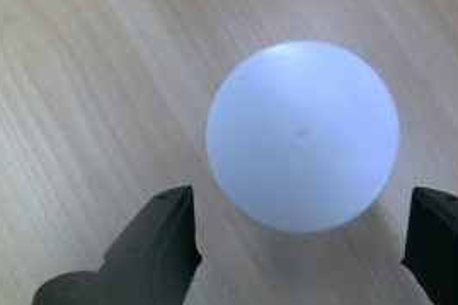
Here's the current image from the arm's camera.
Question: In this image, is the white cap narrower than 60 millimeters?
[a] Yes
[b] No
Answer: a

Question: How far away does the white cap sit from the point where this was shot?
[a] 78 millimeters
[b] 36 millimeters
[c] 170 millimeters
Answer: a

